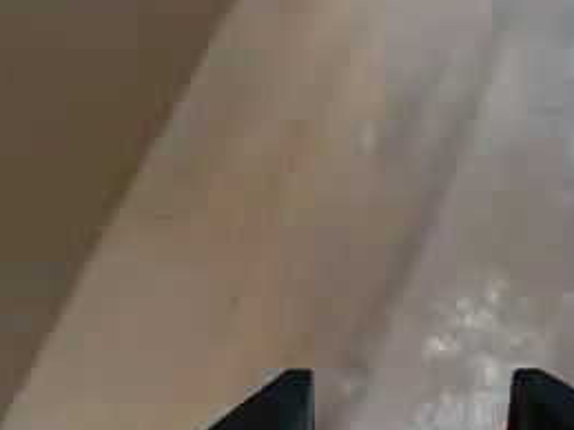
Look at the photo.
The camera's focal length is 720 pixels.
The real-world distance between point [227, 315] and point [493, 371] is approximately 7 centimetres.
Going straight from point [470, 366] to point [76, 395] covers 10 centimetres.
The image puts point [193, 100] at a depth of 21 centimetres.
